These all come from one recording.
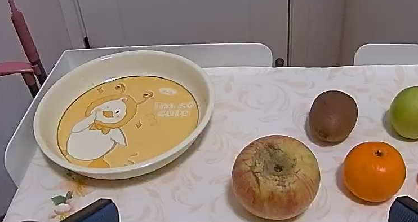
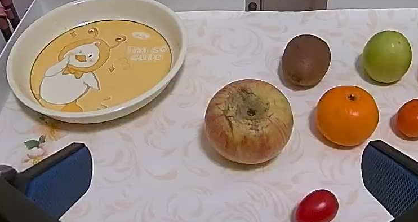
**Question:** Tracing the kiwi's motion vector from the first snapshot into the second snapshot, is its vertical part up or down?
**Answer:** Up

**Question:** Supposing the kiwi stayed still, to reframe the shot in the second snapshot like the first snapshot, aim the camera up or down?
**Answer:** Up

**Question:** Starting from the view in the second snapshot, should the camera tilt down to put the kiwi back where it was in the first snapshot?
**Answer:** No

